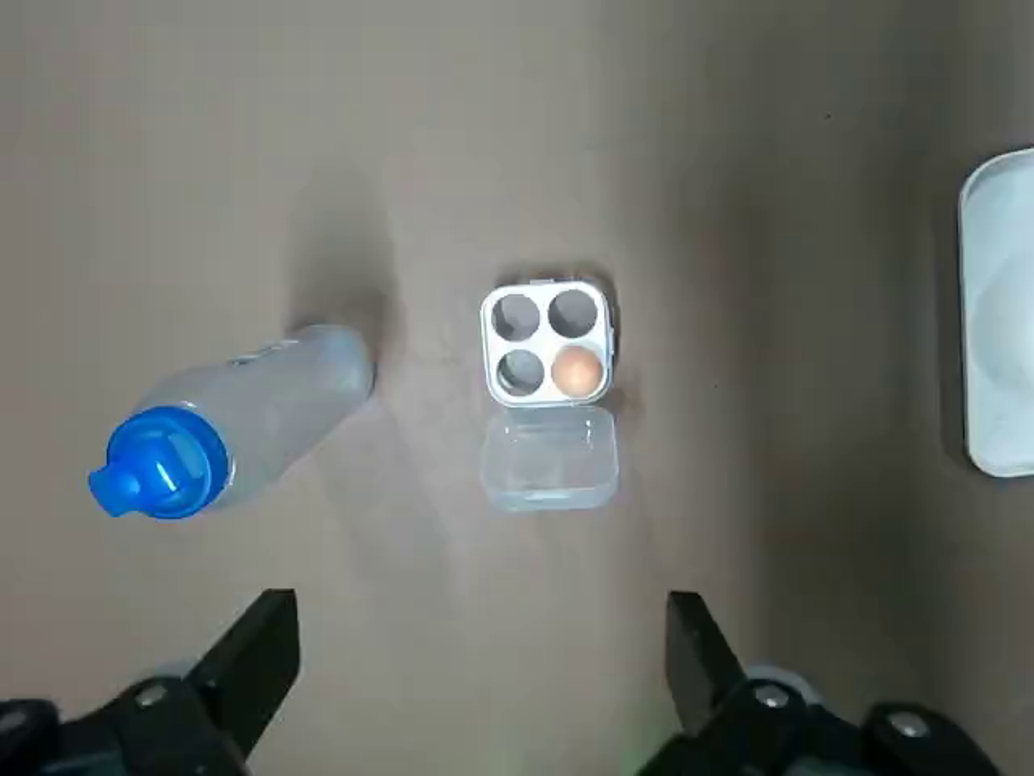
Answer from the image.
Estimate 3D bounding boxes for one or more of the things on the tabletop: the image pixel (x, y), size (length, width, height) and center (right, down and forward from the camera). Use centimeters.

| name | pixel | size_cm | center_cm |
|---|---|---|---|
| clear plastic bottle | [217, 435] | [7.7, 7.5, 25.4] | [-17.2, 0.6, 44.6] |
| white egg container | [524, 327] | [10.7, 10.2, 3.3] | [2.6, -3.9, 53.3] |

